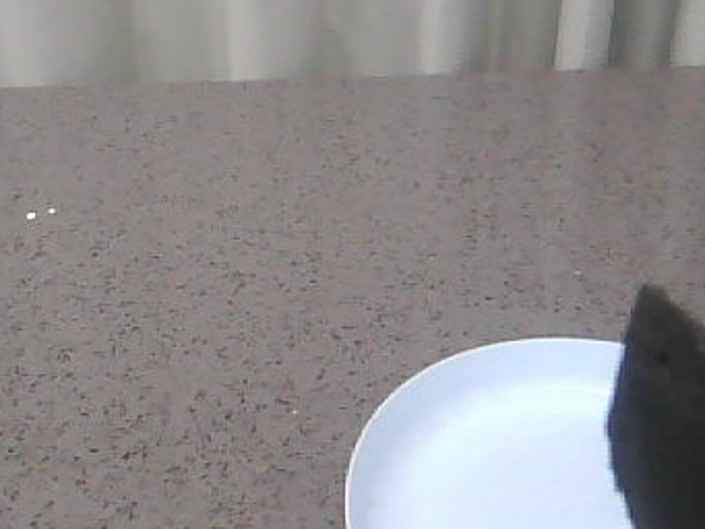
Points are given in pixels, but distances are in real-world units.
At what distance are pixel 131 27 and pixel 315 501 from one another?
45.1cm

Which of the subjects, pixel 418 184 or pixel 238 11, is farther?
pixel 238 11

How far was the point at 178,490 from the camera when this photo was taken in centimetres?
39.5

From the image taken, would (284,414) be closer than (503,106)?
Yes

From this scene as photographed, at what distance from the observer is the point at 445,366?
0.423 meters

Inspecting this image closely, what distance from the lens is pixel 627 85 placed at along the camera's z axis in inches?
27.94

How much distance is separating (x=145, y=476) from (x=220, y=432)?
0.035 meters

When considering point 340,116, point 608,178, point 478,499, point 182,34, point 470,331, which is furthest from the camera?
point 182,34

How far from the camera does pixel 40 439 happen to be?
41.7cm

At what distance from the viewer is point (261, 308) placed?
491mm

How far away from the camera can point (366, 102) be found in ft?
2.259

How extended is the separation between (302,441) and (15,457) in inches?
4.50

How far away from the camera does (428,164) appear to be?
2.015 ft

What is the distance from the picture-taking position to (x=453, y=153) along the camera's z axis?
0.624 meters

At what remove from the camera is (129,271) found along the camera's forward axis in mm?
517

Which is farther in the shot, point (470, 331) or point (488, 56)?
point (488, 56)

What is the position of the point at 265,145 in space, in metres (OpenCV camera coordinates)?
(-0.055, -0.075, 0.632)

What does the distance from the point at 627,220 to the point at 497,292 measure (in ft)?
0.339

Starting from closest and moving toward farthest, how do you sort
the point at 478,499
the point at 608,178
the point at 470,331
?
the point at 478,499 < the point at 470,331 < the point at 608,178

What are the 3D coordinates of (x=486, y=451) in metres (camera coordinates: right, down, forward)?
(0.052, 0.072, 0.413)

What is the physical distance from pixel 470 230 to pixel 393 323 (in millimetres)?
92

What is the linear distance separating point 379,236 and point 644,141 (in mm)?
199

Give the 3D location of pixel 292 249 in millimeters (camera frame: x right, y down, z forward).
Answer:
(-32, -8, 534)
